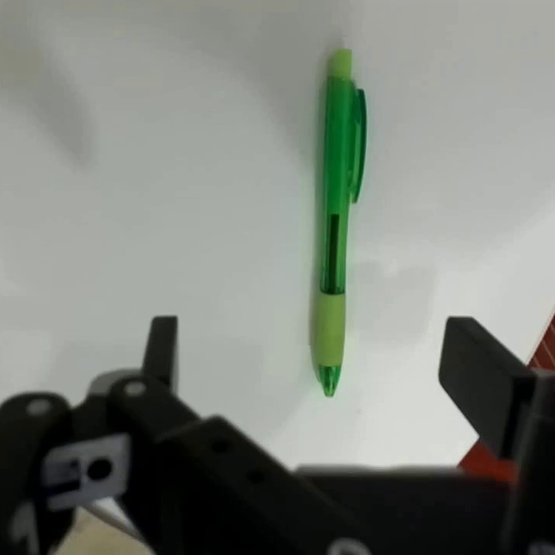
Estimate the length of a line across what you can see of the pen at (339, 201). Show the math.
Actual span ~ 14.0 cm
Edge pixels: (331, 396), (346, 49)
Span in the image = sqrt((346 - 331)**2 + (396 - 49)**2) = 347 px
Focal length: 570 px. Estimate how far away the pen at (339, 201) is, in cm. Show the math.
Depth = focal length * actual span / span in the image = 570 * 14.0 / 347 = 23.0 cm
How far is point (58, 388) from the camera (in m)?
0.248
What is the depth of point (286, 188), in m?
0.217
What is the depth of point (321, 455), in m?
0.263
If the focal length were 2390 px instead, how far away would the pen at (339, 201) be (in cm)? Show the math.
Depth = focal length * actual span / span in the image = 2390 * 14.0 / 347 = 96.4 cm
